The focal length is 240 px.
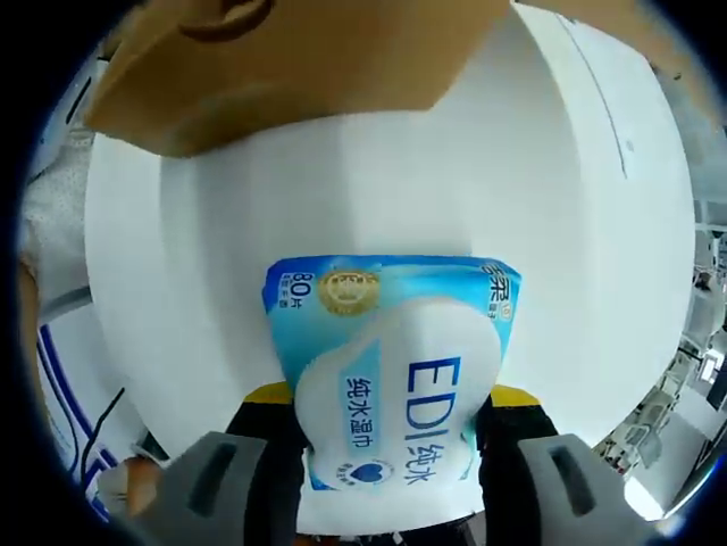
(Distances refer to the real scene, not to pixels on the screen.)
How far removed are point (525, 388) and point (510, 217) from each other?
136 mm

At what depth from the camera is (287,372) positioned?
74mm

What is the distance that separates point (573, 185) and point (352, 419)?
0.200 m

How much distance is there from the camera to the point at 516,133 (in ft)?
0.383

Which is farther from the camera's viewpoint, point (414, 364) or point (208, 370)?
point (208, 370)

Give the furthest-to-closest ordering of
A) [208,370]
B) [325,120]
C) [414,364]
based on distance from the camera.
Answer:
[208,370]
[325,120]
[414,364]

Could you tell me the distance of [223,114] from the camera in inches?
2.87

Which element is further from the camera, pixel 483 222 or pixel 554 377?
pixel 554 377

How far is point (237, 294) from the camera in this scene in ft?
0.395

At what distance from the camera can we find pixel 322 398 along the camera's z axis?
6.7cm

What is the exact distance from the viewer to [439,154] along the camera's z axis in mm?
116

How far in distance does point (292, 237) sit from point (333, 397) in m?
0.084

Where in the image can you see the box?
(295, 57)

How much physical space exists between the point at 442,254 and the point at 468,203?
1.30 inches

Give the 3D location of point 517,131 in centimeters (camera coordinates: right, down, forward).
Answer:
(8.8, -9.5, 11.6)

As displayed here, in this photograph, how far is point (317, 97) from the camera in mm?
85

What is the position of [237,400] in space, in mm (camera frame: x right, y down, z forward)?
(-106, 90, 134)

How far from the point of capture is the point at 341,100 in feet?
0.304
